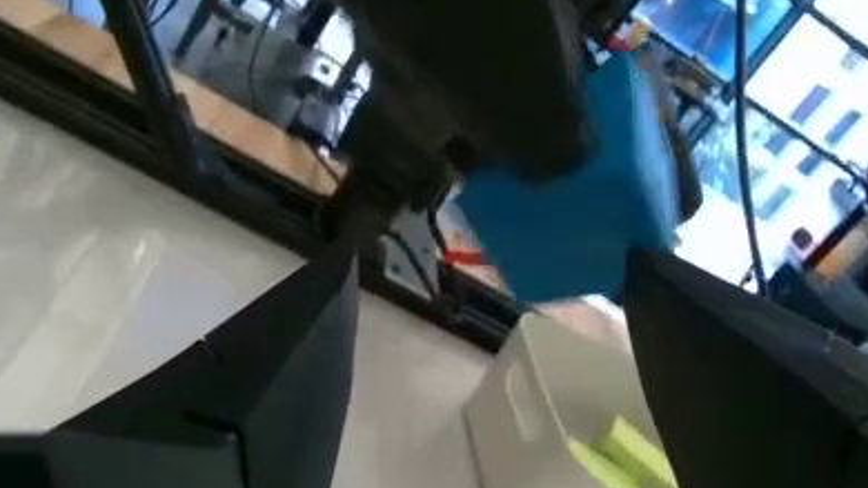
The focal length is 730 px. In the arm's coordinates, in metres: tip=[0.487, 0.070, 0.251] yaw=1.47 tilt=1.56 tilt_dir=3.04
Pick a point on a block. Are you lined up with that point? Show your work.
Block: at (584, 186)
Going straight down, the gripper lands at: (510, 283)
Offset right in the image ≈ 0.001 m
Offset up in the image ≈ 0.002 m
Image right, in the arm's axes = (cos(yaw), sin(yaw)) = (cos(1.47), sin(1.47)) = (0.101, 0.995)
Image up, in the arm's axes = (-sin(yaw), cos(yaw)) = (-0.995, 0.101)
Move = offset right × image right + offset up × image up = 0.001 × (0.101, 0.995) + 0.002 × (-0.995, 0.101) = (-0.002, 0.001) m
Target = tip + move = (0.487, 0.070) + (-0.002, 0.001) = (0.485, 0.071) m
Distance to move = √((-0.002)² + 0.001²) = 0.002 m
Lined up (within 0.02 m)? 0.002 < 0.02, so yes
